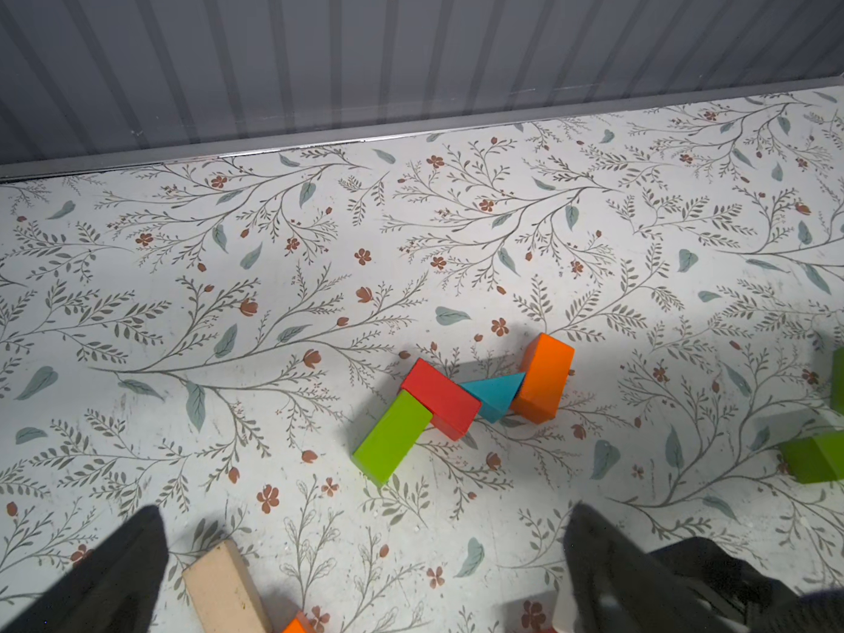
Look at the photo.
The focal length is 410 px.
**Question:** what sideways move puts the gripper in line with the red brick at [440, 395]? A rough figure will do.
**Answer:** 60 millimeters to the right.

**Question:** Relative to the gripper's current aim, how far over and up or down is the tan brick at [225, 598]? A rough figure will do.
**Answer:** 85 millimeters to the left, then 182 millimeters down.

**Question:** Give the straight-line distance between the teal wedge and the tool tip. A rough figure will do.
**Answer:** 243 millimeters.

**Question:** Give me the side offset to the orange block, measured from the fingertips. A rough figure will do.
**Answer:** 143 millimeters to the right.

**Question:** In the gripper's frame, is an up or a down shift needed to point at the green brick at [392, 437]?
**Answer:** Down.

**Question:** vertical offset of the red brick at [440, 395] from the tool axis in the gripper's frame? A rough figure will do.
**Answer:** 120 millimeters down.

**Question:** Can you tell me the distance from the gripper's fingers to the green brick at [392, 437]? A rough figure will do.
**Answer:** 209 millimeters.

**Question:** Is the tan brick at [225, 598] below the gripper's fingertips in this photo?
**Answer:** Yes.

